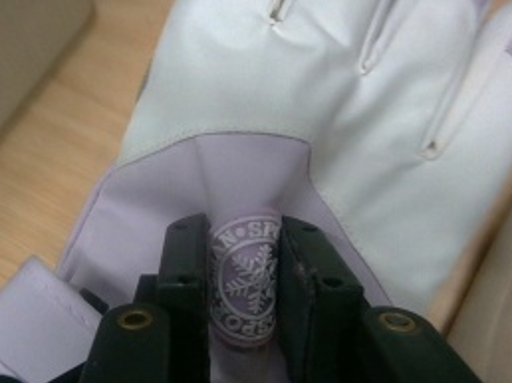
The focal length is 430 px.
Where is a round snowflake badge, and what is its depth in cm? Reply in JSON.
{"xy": [245, 280], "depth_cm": 9.7}
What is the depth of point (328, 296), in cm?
7.4
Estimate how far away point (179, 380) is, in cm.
7.7
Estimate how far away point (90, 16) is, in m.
0.250
